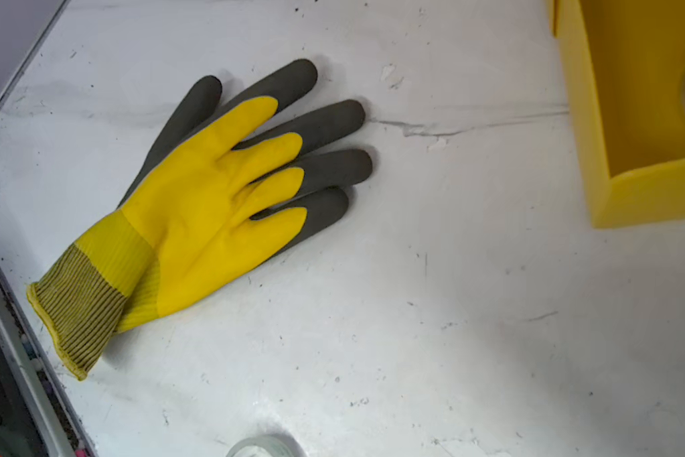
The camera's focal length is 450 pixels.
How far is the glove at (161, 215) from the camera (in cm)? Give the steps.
Real size ≈ 23.6 cm
Endpoints: (28, 299), (349, 99)
Apparent size = √((349 − 28)² + (299 − 99)²) = 378 px
Depth = focal length × real size / apparent size = 450 × 23.6 / 378 = 28.1 cm
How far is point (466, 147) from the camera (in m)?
0.233
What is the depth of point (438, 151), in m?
0.239
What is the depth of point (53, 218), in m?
0.373
